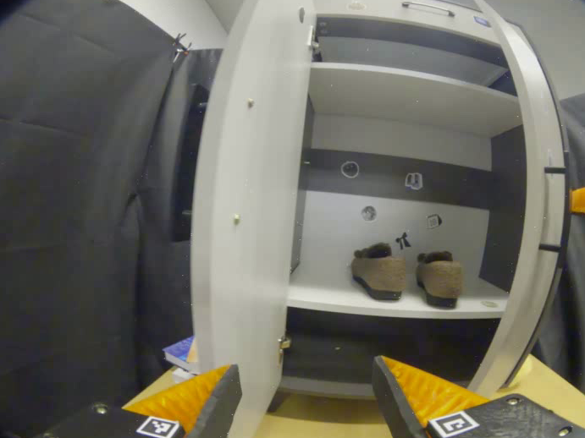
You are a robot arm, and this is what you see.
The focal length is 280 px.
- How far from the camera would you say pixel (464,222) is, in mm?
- ~631 mm
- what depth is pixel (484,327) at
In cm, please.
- ~48.3 cm
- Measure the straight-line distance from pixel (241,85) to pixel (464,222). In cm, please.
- ~69.0 cm
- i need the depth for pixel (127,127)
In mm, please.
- ~882 mm
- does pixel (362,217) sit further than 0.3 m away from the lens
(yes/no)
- yes
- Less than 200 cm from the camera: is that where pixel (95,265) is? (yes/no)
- yes
